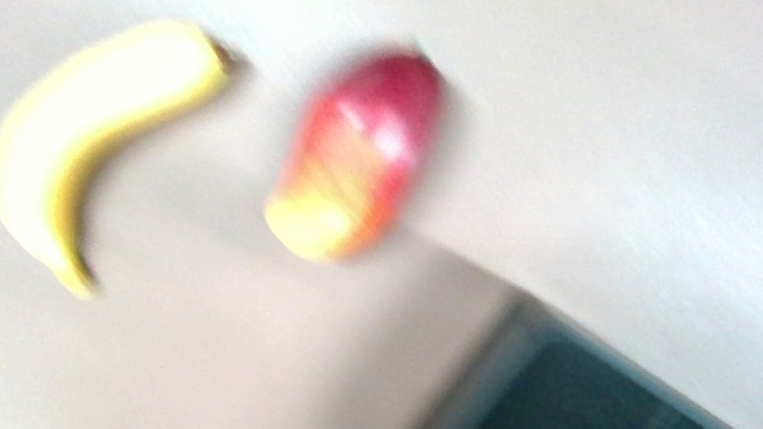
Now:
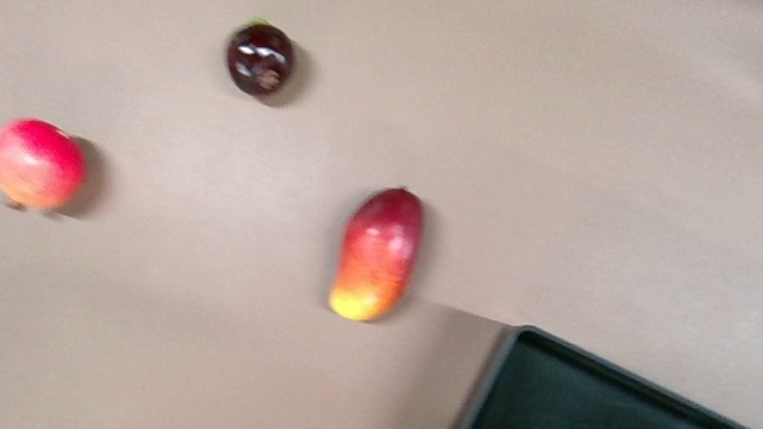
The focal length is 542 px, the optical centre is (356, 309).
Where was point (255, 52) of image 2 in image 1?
out of view
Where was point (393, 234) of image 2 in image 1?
[382, 128]
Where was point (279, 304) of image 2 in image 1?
[200, 205]
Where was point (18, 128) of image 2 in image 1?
out of view
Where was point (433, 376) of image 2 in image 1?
[409, 352]
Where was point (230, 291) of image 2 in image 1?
[130, 173]
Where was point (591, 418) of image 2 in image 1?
out of view
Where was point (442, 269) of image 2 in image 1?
[454, 197]
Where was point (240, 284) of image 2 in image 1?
[145, 165]
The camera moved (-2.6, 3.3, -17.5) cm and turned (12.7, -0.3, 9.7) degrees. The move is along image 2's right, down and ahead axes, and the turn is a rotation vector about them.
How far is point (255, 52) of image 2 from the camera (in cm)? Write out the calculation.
In image 1: out of view, so can't triangulate
Depth by eye ~ 45.8 cm
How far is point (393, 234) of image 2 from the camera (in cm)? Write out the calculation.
In image 1: (382, 128)
Lens distortion: small
With the camera's turn undone = (382, 128) rotated by (-12.7, 0.3, -9.7) degrees = (364, 252)
Shift in x = 364 - 393 = -29 px
Pixels from centre = 364 - 356 = 8 px
Depth = (focal length * move right - pixels from centre * move ahead) / shift = (542 * (-2.6) - 8 * (-17.5)) / (-29) = (-1409.2 - (-140)) / (-29) = -1269.2 / (-29) = 43.8 cm
